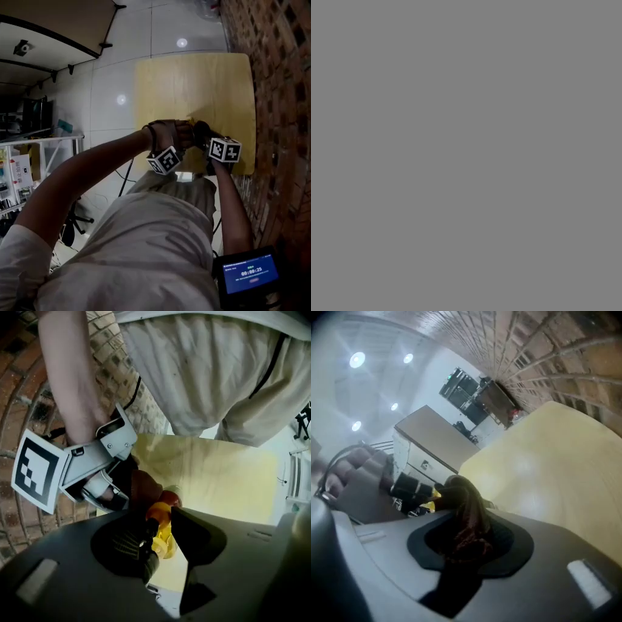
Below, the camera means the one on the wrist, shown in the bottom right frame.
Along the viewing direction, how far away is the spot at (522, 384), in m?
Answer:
0.421 meters
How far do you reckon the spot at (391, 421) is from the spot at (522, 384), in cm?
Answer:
651.5 centimeters
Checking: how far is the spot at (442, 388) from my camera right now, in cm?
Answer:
401.6 centimeters
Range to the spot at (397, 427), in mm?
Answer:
1311 millimeters
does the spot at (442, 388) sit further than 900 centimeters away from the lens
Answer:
No
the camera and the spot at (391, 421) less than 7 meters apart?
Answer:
Yes
